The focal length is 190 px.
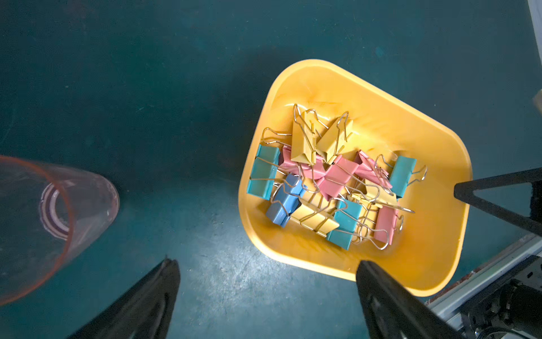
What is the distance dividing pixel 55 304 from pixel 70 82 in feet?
0.602

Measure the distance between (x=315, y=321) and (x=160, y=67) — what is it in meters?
0.314

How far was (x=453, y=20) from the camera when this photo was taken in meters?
0.302

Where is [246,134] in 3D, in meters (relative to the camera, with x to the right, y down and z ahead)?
(-0.024, -0.030, 0.209)

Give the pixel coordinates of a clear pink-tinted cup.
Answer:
(44, 219)

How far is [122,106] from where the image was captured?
0.182 meters

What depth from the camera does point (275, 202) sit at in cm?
20.4

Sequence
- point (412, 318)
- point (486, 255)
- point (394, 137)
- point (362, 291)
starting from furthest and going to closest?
1. point (486, 255)
2. point (394, 137)
3. point (362, 291)
4. point (412, 318)

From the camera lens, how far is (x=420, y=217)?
0.240 meters

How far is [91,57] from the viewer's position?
177mm

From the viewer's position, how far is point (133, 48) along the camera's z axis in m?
0.186

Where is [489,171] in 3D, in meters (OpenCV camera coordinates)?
(0.363, 0.012, 0.311)

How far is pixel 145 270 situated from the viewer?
0.600 feet

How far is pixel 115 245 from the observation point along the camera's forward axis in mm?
177

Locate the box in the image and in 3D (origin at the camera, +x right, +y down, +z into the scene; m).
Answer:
(322, 67), at (0.048, -0.078, 0.165)

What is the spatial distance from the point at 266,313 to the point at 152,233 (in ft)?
0.481

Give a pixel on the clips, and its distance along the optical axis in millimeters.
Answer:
(331, 181), 218 millimeters

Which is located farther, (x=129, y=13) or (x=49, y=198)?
(x=129, y=13)

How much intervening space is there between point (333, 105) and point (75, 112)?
25.2 centimetres

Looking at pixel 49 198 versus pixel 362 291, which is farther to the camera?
pixel 49 198
